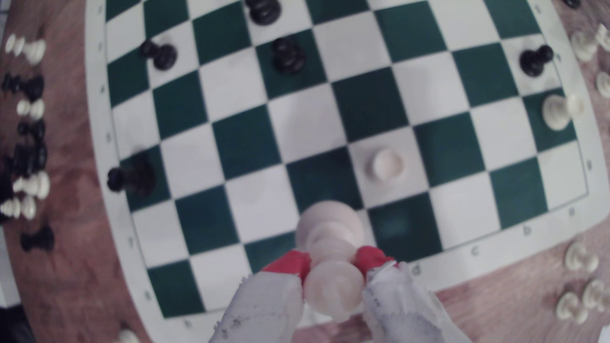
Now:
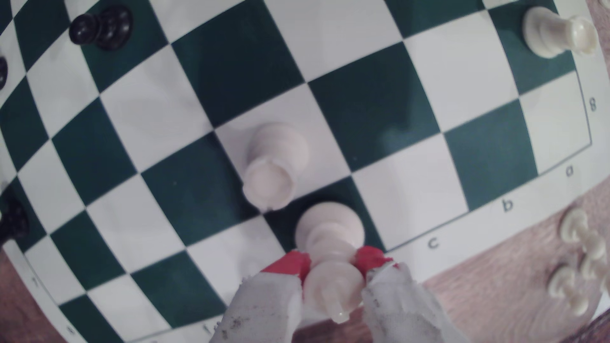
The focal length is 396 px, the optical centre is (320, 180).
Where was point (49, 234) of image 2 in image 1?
[173, 199]
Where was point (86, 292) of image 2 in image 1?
[189, 256]
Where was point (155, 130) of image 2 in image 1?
[304, 136]
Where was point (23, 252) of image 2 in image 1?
[131, 210]
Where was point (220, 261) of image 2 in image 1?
hidden
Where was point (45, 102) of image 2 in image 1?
[212, 96]
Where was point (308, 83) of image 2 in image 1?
[411, 126]
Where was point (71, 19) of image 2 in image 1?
[255, 43]
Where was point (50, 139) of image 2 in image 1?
[208, 124]
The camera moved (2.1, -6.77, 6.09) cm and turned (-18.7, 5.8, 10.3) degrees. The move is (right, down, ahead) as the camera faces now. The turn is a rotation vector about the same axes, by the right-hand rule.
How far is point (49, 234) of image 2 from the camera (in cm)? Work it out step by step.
In image 1: (173, 199)
Lens distortion: too large to triangulate
Depth by eye: about 14.5 cm
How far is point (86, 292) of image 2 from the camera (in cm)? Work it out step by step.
In image 1: (189, 256)
Lens distortion: too large to triangulate
Depth by eye: about 15.7 cm
